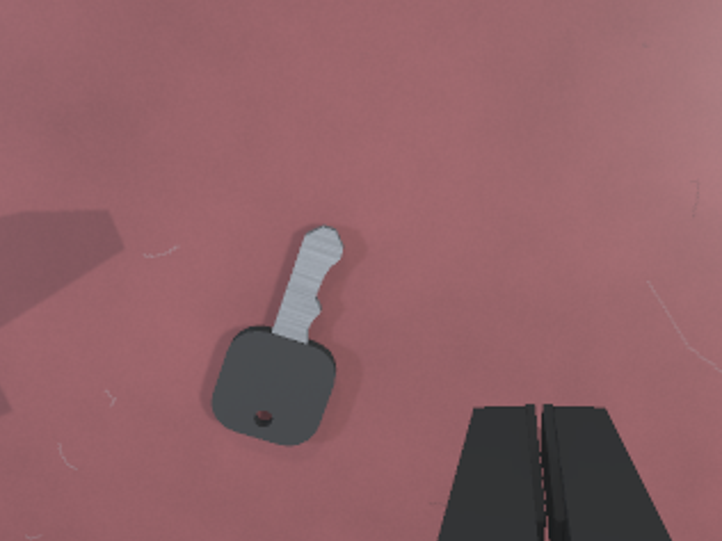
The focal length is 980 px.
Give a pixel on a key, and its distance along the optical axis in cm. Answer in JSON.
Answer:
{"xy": [282, 359], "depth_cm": 21.5}

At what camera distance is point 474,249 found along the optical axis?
21.1cm

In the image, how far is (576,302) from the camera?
0.21 metres

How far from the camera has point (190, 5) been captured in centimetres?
19.9

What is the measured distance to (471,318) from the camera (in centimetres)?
21.6
